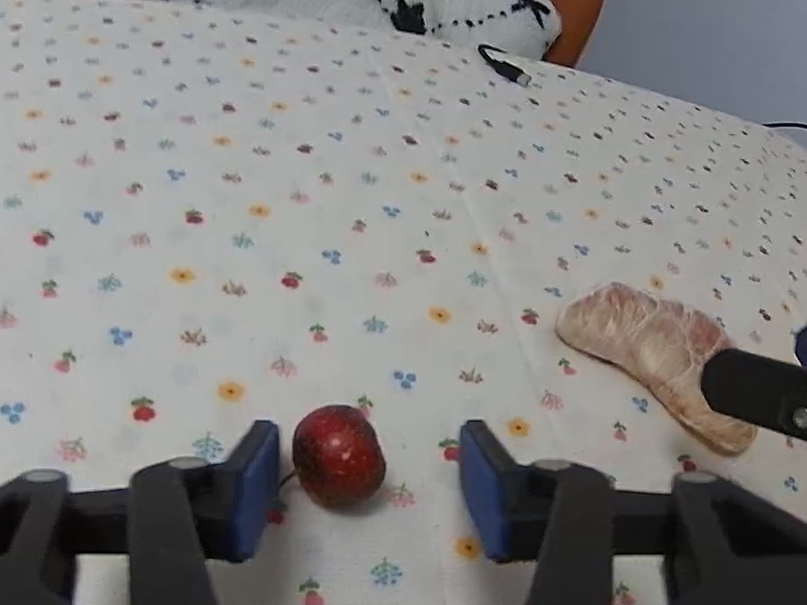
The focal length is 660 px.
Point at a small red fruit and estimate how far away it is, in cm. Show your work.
Position in the image: (338, 461)
Edge pixels: (321, 407), (353, 504)
Apparent span = sqrt((353 - 321)^2 + (504 - 407)^2) = 102 px
Real span ≈ 2.6 cm
Distance from the camera = focal length * real span / apparent span = 660 * 2.6 / 102 = 16.8 cm
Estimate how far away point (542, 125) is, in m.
0.381
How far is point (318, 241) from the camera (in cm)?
24.9
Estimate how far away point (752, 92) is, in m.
1.139
